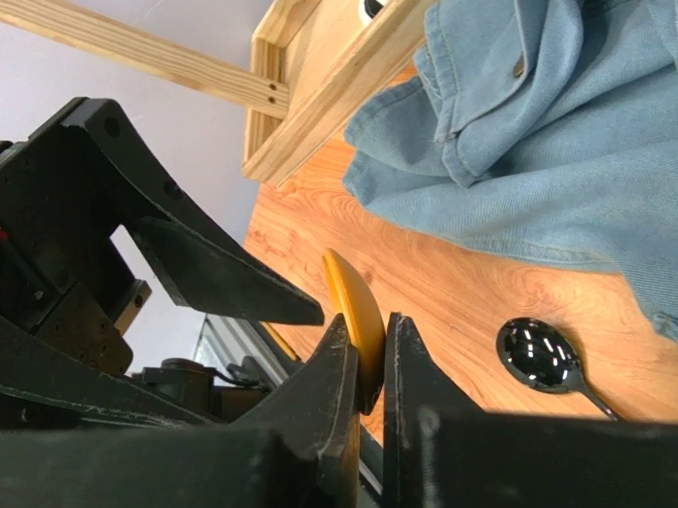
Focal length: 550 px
1. With the yellow-orange plastic spoon located at <356, 305> as zero, what's the depth of the spot at <556, 172>? Use centimetres. Tell me briefly.
16.4 centimetres.
2. What is the Euclidean distance between the yellow-orange plastic spoon located at <356, 305> and the spot at <651, 210>? Use centimetres. Tell me briefly.
roughly 20.1 centimetres
3. Does the spot at <405, 378> appear closer to the camera than the spot at <661, 305> in this picture? Write 1 for yes and 0 for no.
1
4. Please report the distance between the lens and the spot at <298, 379>. Use centimetres. Tell me briefly.
I'd say 9.7 centimetres.
